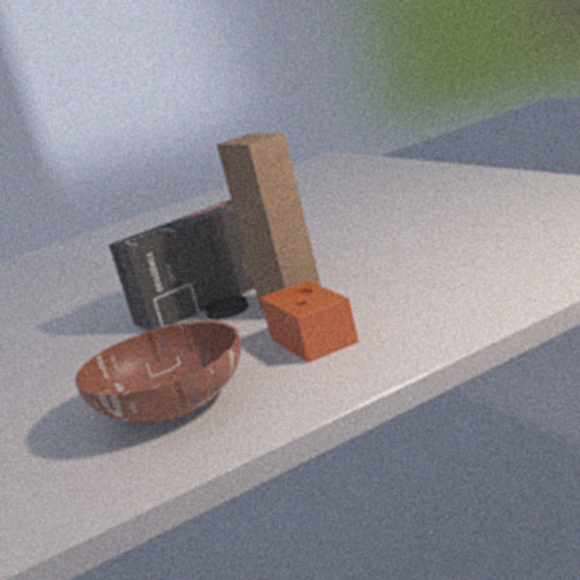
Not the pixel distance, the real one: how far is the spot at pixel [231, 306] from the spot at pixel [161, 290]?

~94 millimetres

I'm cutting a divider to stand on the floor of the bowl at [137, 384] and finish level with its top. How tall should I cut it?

~57 millimetres

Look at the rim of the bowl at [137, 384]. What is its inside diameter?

~167 millimetres

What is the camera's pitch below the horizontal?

~18°

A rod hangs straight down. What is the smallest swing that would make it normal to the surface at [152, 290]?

~90°

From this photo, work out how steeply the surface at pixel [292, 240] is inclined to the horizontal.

~90°

